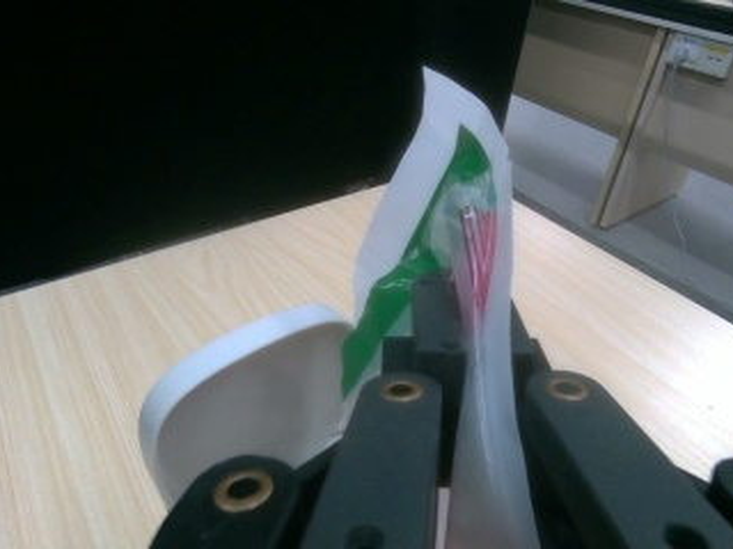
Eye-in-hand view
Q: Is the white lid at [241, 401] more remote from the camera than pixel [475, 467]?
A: yes
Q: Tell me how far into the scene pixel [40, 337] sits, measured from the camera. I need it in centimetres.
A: The depth is 39.0cm.
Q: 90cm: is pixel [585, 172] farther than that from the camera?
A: yes
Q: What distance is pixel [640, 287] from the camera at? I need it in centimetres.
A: Approximately 46.1cm.
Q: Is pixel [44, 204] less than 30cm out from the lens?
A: no
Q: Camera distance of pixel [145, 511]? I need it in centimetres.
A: 28.8cm.
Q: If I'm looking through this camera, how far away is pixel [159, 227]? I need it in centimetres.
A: It's roughly 68.1cm from the lens.
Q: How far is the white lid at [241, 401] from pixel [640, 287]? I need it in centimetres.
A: 43.4cm or so.
